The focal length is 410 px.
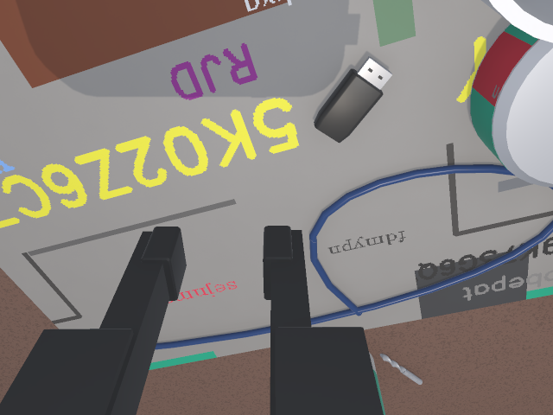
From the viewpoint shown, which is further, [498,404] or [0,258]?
[498,404]

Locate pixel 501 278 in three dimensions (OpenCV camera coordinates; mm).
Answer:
(153, 48, 279)

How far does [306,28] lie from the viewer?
187mm

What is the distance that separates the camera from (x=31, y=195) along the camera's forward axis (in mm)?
241

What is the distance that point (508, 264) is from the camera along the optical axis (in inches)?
10.69

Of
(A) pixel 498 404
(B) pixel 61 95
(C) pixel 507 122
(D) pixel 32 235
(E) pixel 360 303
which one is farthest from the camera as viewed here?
(A) pixel 498 404

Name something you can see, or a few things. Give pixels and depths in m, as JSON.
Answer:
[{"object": "plug", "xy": [352, 100], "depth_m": 0.196}]

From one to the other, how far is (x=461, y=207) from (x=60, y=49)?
0.230 m

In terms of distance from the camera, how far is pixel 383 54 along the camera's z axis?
19.3cm

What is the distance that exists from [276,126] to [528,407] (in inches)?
14.25

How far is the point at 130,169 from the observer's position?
23.0 centimetres

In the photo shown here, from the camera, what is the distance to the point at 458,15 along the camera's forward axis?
0.602 feet

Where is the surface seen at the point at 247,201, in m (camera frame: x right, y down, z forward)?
(-0.017, -0.003, 0.243)

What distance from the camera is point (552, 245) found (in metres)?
0.262

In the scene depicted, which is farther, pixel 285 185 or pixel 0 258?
pixel 0 258

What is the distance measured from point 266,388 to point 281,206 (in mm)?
197

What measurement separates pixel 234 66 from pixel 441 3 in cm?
9.7

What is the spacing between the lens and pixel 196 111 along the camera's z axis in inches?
8.28
